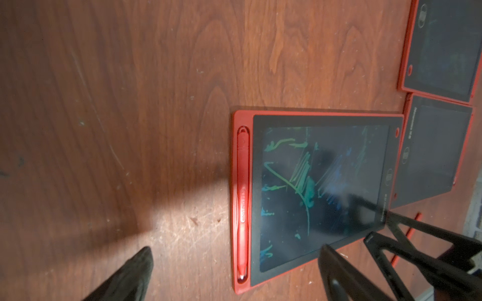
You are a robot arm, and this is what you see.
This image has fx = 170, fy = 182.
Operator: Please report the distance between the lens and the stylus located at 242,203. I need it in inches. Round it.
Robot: 5 inches.
